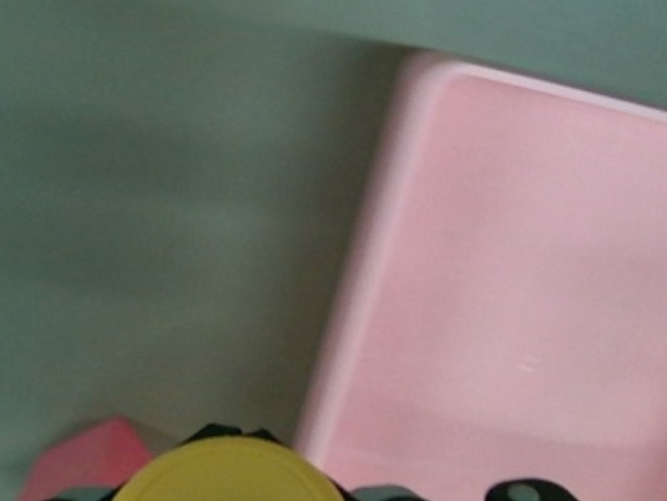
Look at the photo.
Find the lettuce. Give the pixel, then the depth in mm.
I'd need a view that shows the lettuce, and this one doesn't.
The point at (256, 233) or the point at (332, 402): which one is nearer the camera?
the point at (332, 402)
